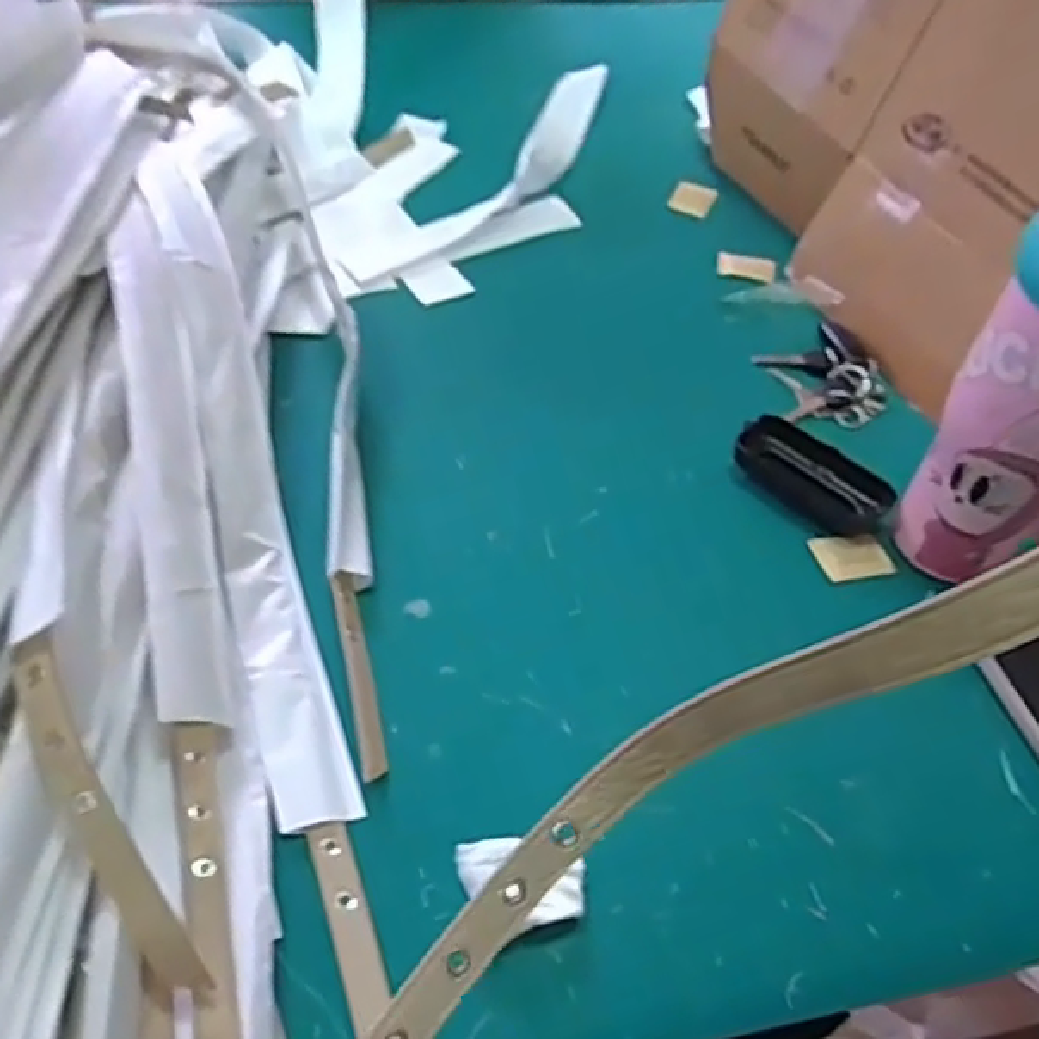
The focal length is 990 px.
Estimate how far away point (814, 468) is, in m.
0.671
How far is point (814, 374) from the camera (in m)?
0.759
